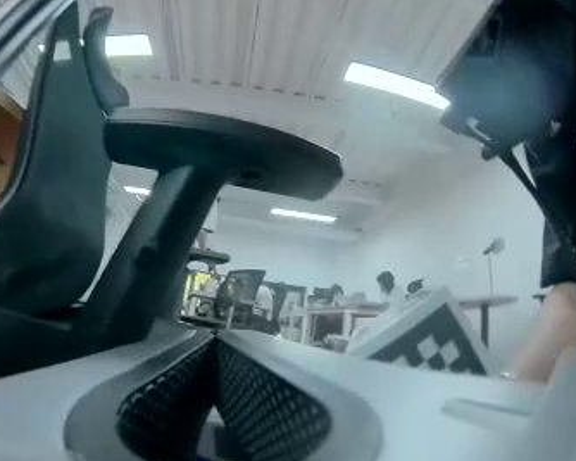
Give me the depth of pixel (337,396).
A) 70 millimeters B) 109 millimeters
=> A) 70 millimeters
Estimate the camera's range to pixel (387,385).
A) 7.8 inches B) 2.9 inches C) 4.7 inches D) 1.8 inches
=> B) 2.9 inches
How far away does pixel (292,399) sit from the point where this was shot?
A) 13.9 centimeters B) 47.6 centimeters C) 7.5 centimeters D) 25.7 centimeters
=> C) 7.5 centimeters
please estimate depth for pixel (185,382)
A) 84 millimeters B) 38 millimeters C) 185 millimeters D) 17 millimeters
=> A) 84 millimeters
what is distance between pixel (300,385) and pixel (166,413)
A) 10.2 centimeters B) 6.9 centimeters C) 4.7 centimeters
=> C) 4.7 centimeters
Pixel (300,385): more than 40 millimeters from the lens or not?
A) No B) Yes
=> B) Yes
